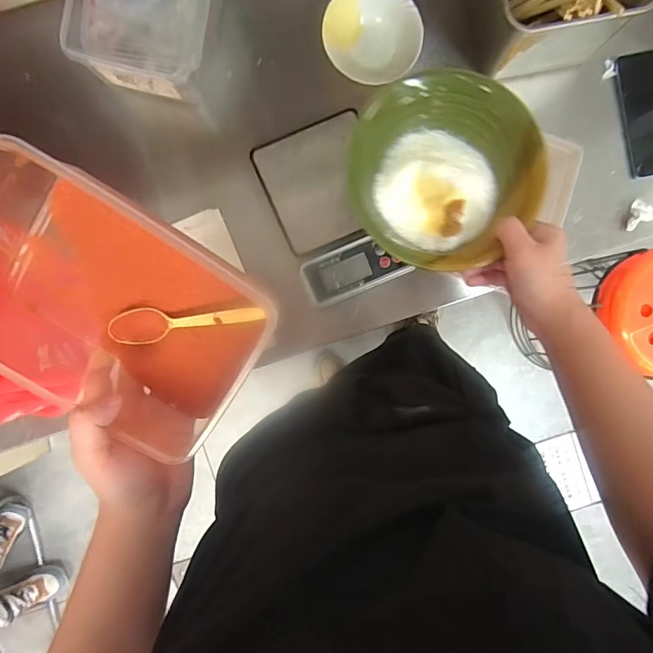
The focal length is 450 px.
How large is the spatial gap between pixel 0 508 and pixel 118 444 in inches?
59.67

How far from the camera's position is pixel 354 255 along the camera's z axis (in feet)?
1.916

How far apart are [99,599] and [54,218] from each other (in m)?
0.297

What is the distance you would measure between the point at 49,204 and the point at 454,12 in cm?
56.8

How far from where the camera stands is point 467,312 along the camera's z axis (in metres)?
1.449

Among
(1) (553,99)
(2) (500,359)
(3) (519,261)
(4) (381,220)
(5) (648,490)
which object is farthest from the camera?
(2) (500,359)

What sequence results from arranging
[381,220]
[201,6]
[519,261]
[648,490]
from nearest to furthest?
[648,490]
[519,261]
[381,220]
[201,6]

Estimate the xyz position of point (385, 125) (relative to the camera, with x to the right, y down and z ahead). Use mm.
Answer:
(60, -195, 436)

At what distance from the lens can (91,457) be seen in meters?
0.324

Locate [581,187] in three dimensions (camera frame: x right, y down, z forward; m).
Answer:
(0.359, -0.195, 0.604)

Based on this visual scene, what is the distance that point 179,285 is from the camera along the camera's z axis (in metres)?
0.377

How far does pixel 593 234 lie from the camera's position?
60.8 cm

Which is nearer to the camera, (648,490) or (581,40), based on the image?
(648,490)

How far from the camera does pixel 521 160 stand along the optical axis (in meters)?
0.451

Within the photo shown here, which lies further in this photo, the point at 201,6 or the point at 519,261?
the point at 201,6

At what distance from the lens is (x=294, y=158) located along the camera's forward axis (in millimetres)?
568

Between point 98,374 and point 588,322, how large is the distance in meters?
0.438

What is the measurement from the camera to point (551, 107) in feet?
1.972

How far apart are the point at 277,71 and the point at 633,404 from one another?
58.5 cm

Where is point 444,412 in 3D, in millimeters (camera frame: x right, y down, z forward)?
(112, 81, 412)

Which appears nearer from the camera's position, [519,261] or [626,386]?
[626,386]

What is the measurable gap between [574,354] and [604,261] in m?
1.000

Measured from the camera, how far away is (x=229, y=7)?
0.621m
